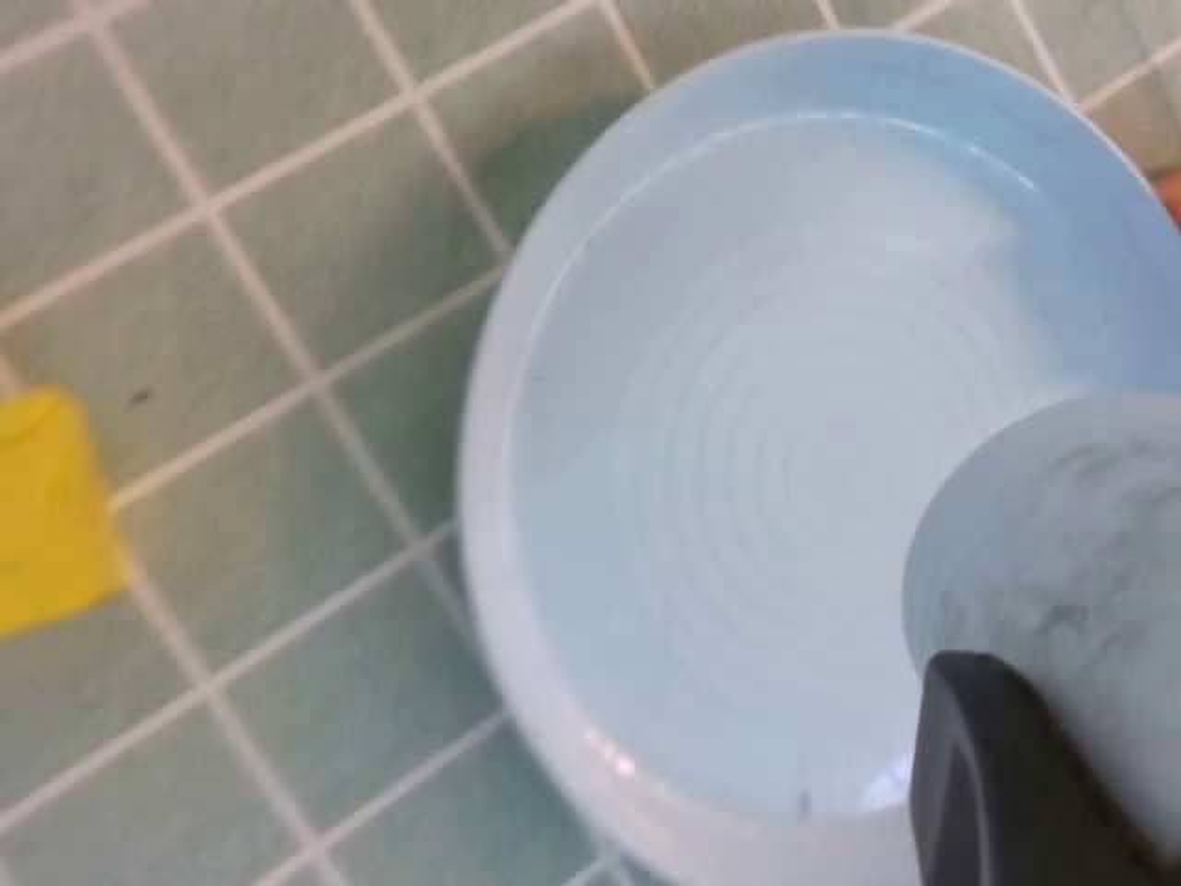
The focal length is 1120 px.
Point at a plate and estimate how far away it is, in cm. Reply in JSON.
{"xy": [739, 405], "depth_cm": 25.0}
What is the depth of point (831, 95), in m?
0.25
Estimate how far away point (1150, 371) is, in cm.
27.7
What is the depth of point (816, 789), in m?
0.25
